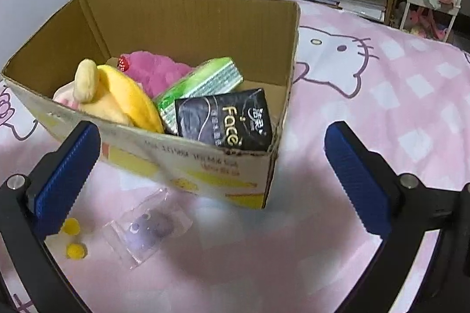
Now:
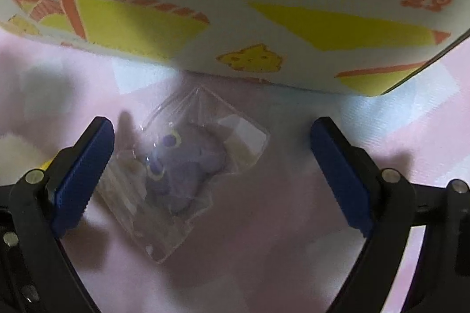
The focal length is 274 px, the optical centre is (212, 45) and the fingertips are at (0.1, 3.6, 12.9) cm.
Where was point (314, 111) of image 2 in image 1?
[220, 211]
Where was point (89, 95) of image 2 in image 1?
[103, 188]
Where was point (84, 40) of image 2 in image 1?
[106, 159]
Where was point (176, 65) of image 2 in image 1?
[153, 180]
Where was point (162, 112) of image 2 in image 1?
[144, 203]
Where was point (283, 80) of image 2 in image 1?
[204, 194]
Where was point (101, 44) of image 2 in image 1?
[115, 163]
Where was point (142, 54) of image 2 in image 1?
[135, 172]
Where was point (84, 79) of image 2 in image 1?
[102, 179]
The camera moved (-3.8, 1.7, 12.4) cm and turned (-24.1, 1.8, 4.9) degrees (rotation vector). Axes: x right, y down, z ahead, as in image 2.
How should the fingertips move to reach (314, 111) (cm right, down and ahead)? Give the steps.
Same point in image 1: (220, 211)
Lens distortion: significant, but it mostly cancels in the depth
With the camera's turn undone = (220, 211) rotated by (24.1, -1.8, -4.9) degrees = (218, 78)
Parallax in x = 218 - 314 = -96 px
Pixels from centre = 218 - 212 = 6 px
Depth = (focal length * move right - pixels from centre * move ahead) / parallax = (274 * (-3.8) - 6 * 12.4) / (-96) = (-1041.2 - 74.4) / (-96) = -1115.6 / (-96) = 11.6 cm
Right of the camera ≈ 4.6 cm
Down from the camera ≈ 3.0 cm
From the fingertips = (right, down, depth) - fingertips = (4.6, 3.0, 11.6) - (0.1, 3.6, 12.9) = (4.5, -0.6, -1.3) cm
Would closing now pinch that exact spot? maybe
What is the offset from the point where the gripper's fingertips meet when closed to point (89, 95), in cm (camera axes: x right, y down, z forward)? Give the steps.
Same point in image 1: (103, 188)
Lens distortion: too large to triangulate
Depth ≈ 13.6 cm
Right of the camera ≈ -6.7 cm
Down from the camera ≈ 2.7 cm
From the fingertips = (right, down, depth) - fingertips = (-6.7, 2.7, 13.6) - (0.1, 3.6, 12.9) = (-6.8, -0.9, 0.7) cm
Would closing now pinch that exact spot? no
